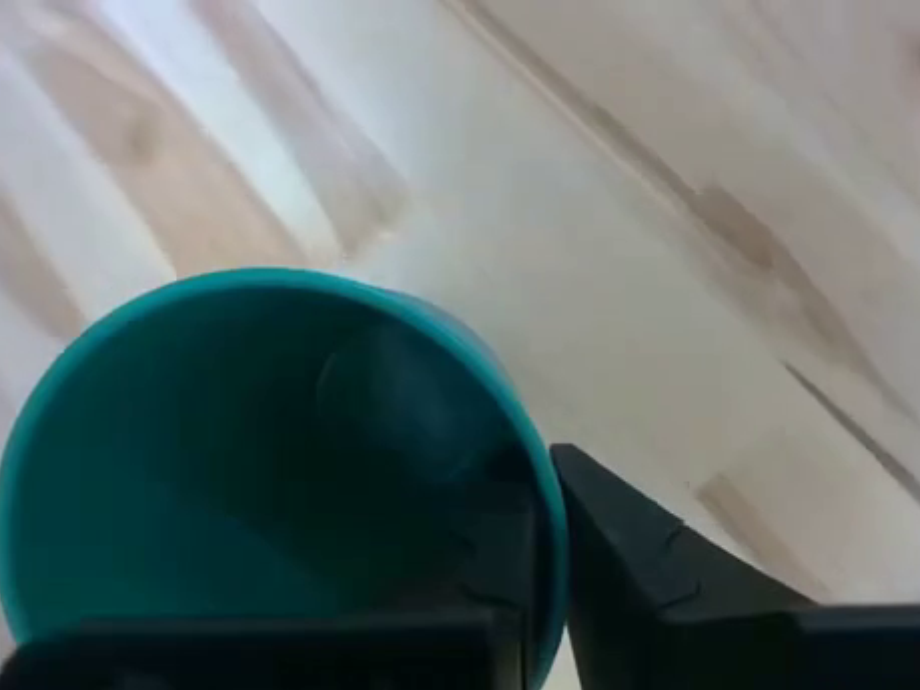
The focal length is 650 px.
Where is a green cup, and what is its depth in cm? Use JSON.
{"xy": [253, 422], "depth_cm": 14.0}
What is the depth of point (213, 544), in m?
0.121
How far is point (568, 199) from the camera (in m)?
0.204
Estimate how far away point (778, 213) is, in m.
0.187
